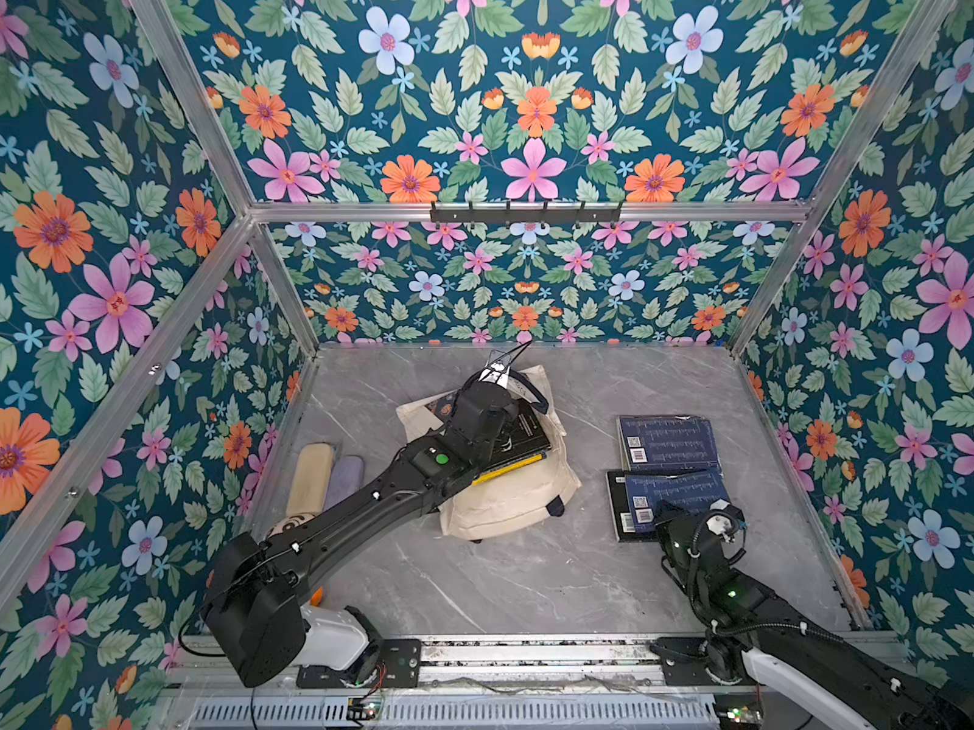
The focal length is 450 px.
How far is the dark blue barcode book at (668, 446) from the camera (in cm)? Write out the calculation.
Edge pixels: (619, 446), (718, 446)
Physical size ≈ 21.9 cm
Size in pixels = 718 - 619 = 99 px
Depth = focal length × physical size / size in pixels = 450 × 21.9 / 99 = 99.5 cm
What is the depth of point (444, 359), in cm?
120.8
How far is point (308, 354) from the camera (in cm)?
126.2
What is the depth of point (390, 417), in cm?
107.9
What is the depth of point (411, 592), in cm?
83.4
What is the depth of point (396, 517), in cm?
50.8
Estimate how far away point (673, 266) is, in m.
1.080
